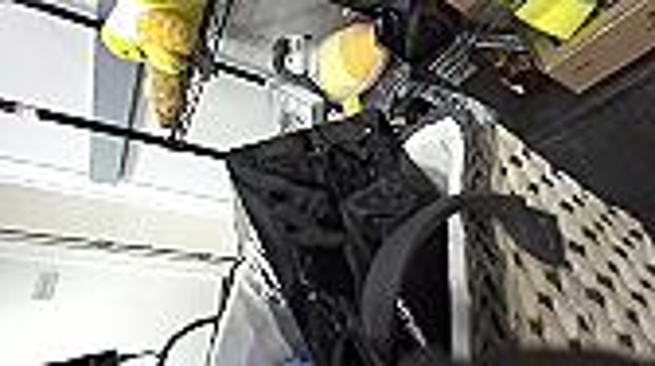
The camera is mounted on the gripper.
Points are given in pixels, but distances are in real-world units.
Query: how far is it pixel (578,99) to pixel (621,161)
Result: 21.0 centimetres.
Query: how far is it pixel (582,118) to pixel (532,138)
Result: 13.2 centimetres.
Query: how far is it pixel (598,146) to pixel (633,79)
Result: 17.1 centimetres.
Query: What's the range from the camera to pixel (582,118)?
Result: 90.2 centimetres.
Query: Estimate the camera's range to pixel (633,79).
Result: 82.0 centimetres.
